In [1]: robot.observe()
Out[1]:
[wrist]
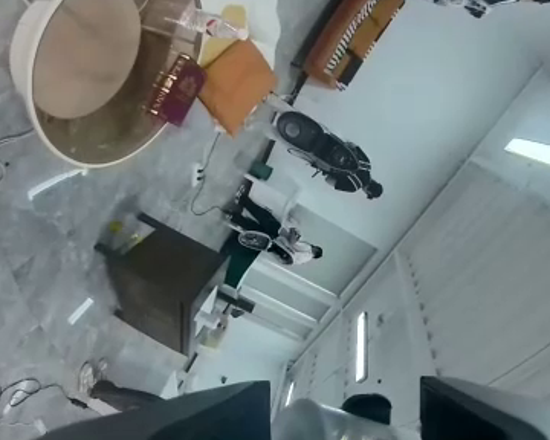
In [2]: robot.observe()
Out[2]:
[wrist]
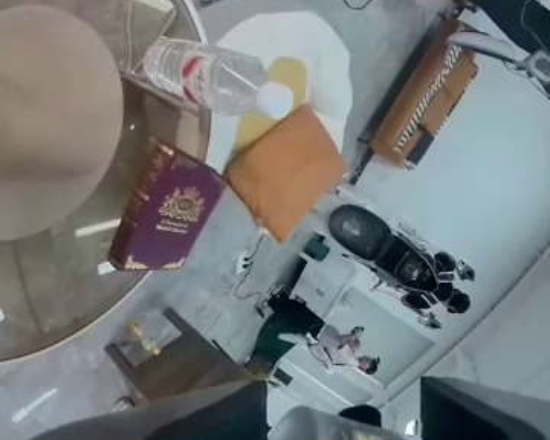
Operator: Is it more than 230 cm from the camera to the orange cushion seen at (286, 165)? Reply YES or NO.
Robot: NO.
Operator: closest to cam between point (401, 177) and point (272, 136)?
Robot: point (272, 136)
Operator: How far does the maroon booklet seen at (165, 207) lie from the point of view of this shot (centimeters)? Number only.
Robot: 42
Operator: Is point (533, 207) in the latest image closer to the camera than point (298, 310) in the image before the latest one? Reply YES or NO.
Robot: YES.
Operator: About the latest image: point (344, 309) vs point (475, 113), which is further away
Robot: point (344, 309)
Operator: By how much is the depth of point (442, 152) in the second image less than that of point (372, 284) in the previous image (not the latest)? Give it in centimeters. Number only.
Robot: 160
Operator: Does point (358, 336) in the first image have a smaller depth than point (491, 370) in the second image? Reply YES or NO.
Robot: NO.
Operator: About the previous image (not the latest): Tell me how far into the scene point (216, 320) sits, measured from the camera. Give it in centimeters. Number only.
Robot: 144
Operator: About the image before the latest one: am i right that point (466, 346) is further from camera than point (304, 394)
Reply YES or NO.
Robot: NO.
